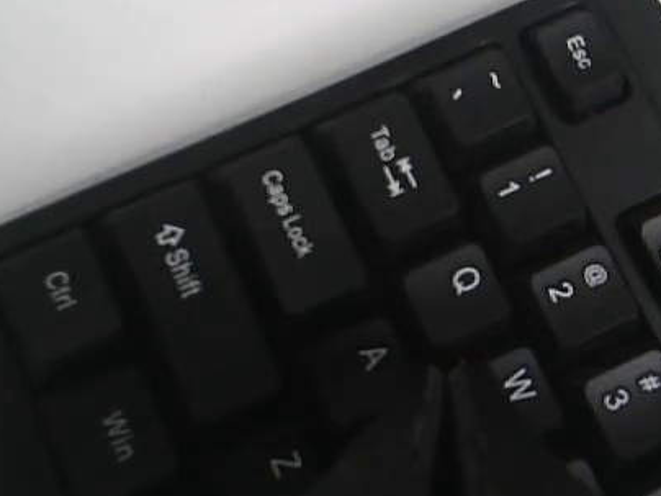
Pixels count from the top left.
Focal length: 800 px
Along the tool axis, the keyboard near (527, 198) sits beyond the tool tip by 2.7 centimeters.
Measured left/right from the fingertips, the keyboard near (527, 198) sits 1.4 centimeters right.
